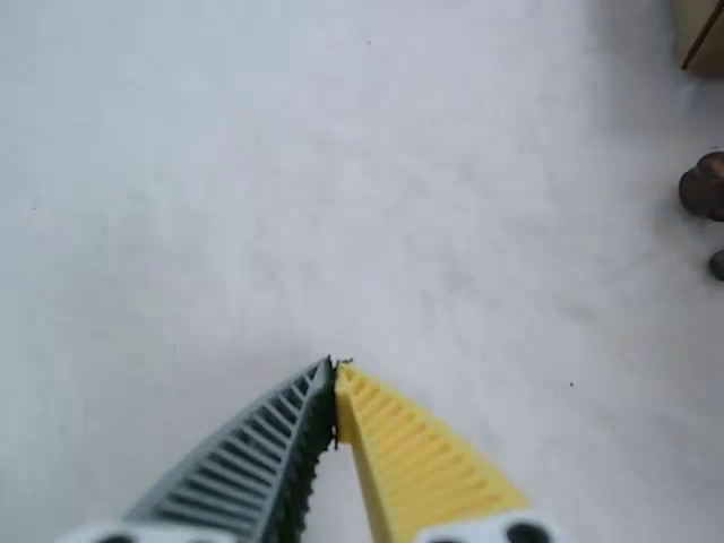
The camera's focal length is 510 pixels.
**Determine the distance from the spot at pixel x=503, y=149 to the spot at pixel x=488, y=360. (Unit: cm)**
Roughly 8.0 centimeters in a straight line.

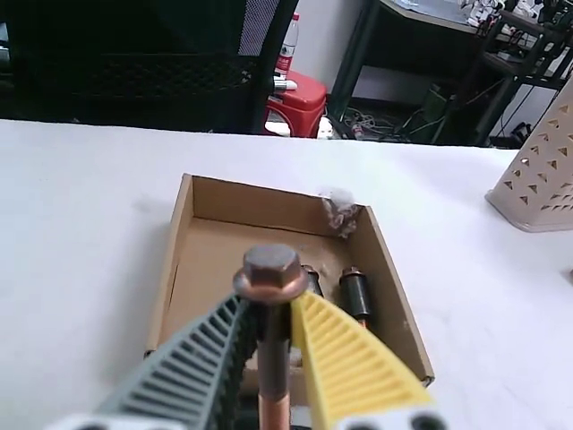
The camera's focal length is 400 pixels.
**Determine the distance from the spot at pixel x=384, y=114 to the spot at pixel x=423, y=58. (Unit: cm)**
Roughly 36.5 centimeters in a straight line.

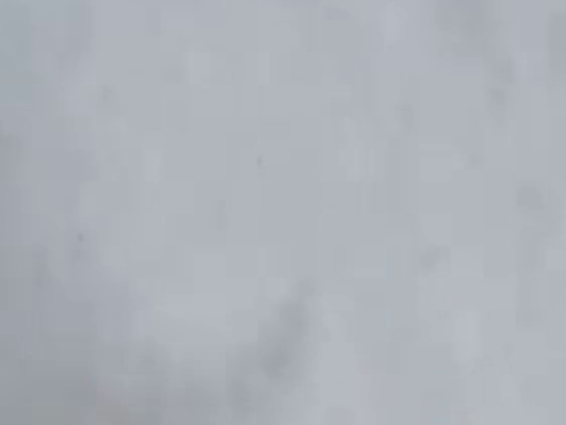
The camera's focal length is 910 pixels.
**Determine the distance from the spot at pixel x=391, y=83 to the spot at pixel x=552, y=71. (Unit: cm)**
Roughly 3.0 centimeters in a straight line.

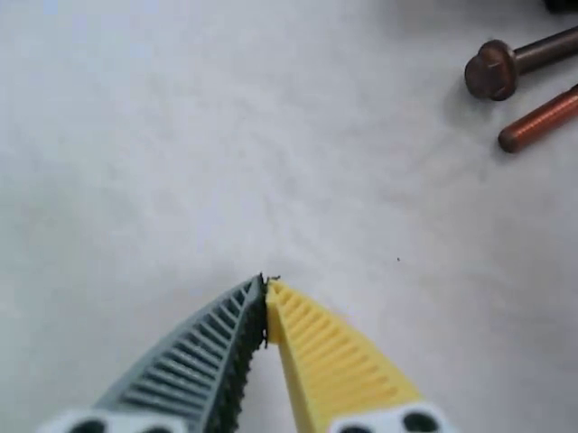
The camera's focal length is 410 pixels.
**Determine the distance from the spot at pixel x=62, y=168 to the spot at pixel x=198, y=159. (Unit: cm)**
Roughly 7.1 centimeters in a straight line.

